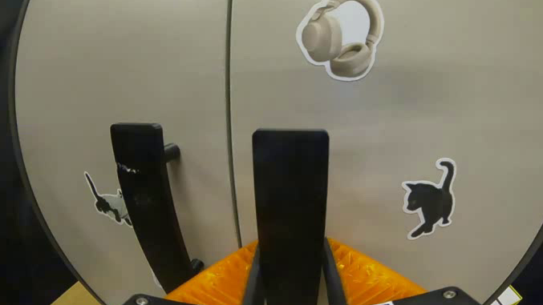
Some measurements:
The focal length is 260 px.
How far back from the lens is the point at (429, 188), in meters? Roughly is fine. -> 0.13 m
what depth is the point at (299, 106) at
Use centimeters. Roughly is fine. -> 13 cm
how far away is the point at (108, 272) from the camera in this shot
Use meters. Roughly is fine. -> 0.20 m
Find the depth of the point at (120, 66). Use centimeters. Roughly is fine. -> 14 cm
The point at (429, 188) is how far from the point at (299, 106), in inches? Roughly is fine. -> 4 in
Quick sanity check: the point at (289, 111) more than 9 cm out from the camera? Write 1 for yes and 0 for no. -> 1
